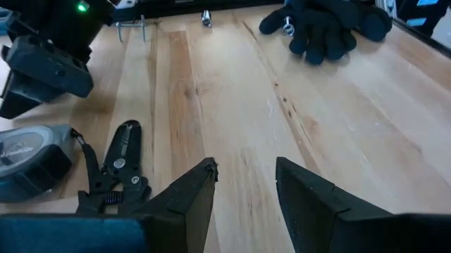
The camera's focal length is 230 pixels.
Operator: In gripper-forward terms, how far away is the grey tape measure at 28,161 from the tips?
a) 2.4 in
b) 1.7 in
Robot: b
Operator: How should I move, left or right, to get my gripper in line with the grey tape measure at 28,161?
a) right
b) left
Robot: b
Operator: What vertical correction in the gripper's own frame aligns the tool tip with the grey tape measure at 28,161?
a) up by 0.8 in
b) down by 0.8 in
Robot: b
